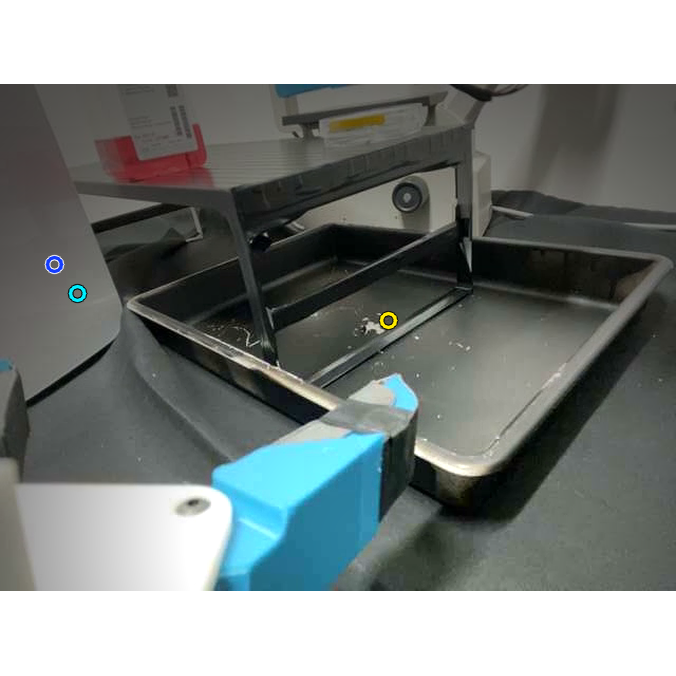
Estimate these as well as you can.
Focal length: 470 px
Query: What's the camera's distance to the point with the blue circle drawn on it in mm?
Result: 403 mm.
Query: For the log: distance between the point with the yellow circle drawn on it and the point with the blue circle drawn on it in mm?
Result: 290 mm.
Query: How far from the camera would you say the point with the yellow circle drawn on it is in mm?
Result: 434 mm.
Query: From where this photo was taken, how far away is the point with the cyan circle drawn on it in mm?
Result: 423 mm.
